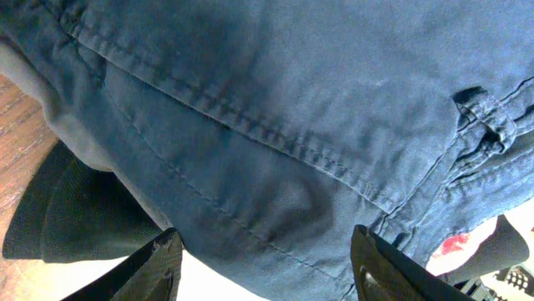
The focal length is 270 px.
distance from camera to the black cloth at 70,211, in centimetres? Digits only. 11.5
